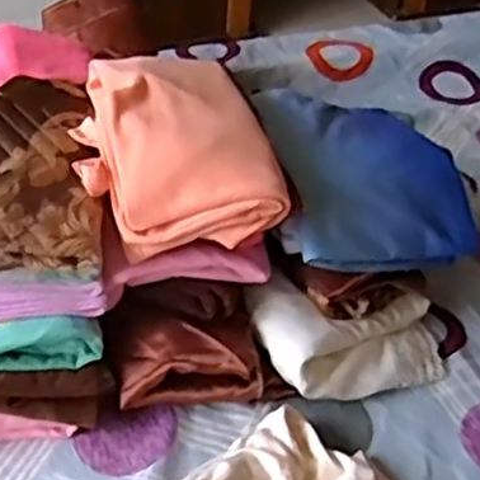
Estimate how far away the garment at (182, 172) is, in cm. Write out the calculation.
Edge pixels: (77, 170), (282, 172)
True size ~ 18.0 cm
Size in pixels = sqrt((282 - 77)**2 + (172 - 170)**2) = 205 px
Focal length ~ 860 px
Depth = focal length * true size / size in pixels = 860 * 18.0 / 205 = 75.5 cm
